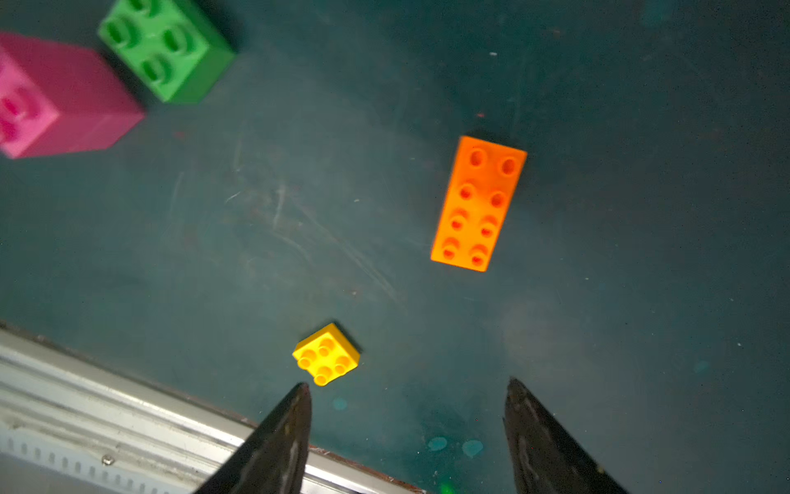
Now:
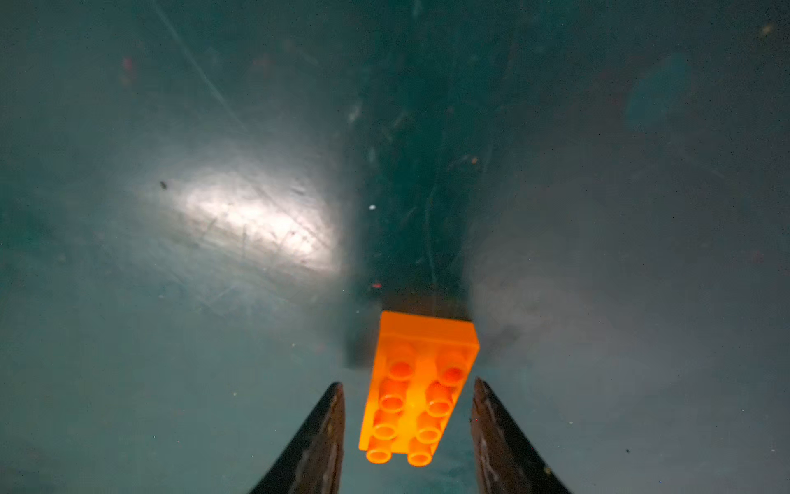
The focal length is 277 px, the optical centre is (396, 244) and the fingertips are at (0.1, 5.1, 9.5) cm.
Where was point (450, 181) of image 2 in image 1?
[541, 44]
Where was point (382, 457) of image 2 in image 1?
[451, 257]
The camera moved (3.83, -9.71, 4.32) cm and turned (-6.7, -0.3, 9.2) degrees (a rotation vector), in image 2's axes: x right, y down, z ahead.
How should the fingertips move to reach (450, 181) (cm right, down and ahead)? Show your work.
Same point in image 1: (541, 44)
Lens distortion: small, but non-square pixels can throw off triangulation
Depth ≈ 7.6 cm
Right of the camera = (x - centre x) * depth / focal length = (450 - 396) * 7.6 / 277 = 1.5 cm
Down from the camera = (y - centre y) * depth / focal length = (181 - 244) * 7.6 / 277 = -1.7 cm
From the fingertips = (right, down, depth) - fingertips = (1.5, -1.7, 7.6) - (0.1, 5.1, 9.5) = (1.4, -6.8, -1.9) cm
Between the fingers? no
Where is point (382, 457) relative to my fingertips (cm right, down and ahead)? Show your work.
Same point in image 1: (451, 257)
Lens distortion: small
With the camera's turn undone = (451, 257) rotated by (6.7, 0.3, -9.2) degrees = (451, 216)
Disparity in y = 216 - 457 = -241 px
Pixels from centre = 216 - 244 = -28 px
Depth = (focal length * move down - pixels from centre * move ahead) / disparity = (277 * (-9.71) - (-28) * 4.32) / (-241) = (-2689.67 - (-120.96)) / (-241) = -2568.71 / (-241) = 10.7 cm
Right of the camera ≈ -0.5 cm
Down from the camera ≈ 7.7 cm
From the fingertips = (right, down, depth) - fingertips = (-0.5, 7.7, 10.7) - (0.1, 5.1, 9.5) = (-0.6, 2.6, 1.2) cm
Between the fingers? no
